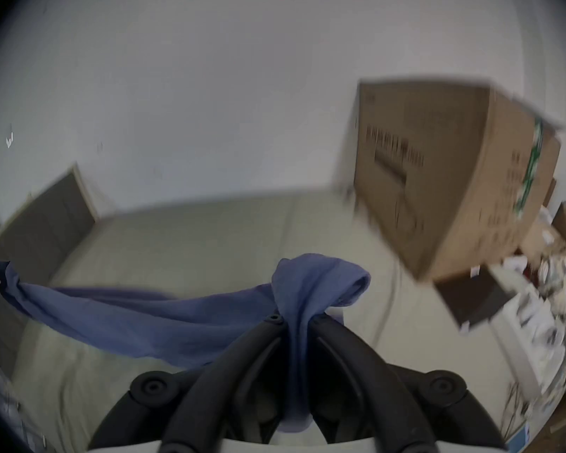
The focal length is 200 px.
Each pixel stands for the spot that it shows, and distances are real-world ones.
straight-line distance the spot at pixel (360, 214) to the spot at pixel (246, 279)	470 mm
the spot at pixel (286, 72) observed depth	612 mm
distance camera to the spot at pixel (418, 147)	382 mm
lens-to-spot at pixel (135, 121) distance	658 mm
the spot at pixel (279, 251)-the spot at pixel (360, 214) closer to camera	the spot at pixel (279, 251)
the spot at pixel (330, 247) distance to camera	567 mm
